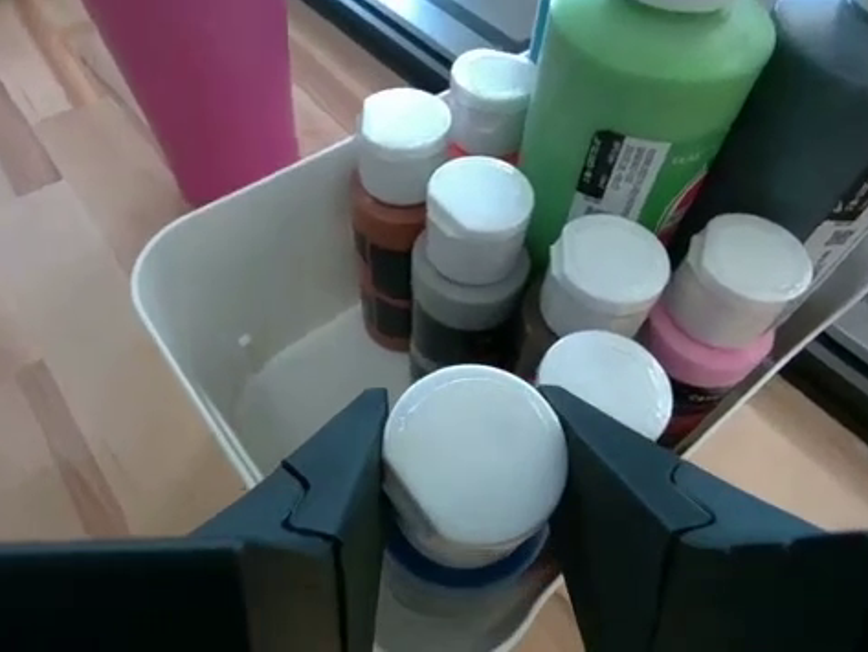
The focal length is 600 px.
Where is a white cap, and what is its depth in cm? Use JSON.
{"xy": [404, 129], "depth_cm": 16.3}
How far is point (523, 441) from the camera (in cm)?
9.0
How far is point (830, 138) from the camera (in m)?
0.130
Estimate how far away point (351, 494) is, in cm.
6.8
